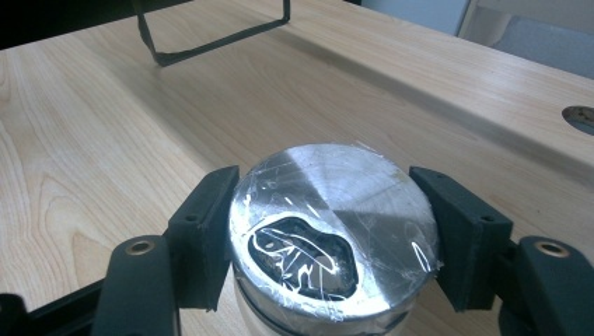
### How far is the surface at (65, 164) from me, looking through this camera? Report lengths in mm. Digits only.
305

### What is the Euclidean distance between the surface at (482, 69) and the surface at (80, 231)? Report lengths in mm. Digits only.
528

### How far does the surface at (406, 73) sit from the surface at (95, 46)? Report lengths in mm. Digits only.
503

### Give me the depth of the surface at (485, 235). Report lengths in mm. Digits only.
72

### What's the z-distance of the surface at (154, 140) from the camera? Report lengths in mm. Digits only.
332

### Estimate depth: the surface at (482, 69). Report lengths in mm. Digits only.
443

